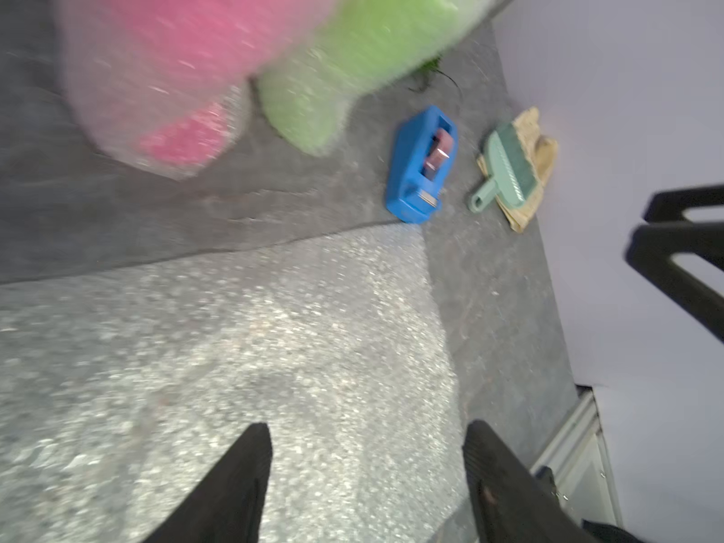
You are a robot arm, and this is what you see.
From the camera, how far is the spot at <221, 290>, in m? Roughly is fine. 0.24 m.
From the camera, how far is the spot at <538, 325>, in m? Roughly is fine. 0.50 m.
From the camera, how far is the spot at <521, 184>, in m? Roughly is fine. 0.48 m.
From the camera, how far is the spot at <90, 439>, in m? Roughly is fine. 0.18 m.
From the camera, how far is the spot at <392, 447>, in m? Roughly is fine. 0.31 m.
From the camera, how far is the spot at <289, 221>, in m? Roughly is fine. 0.28 m.
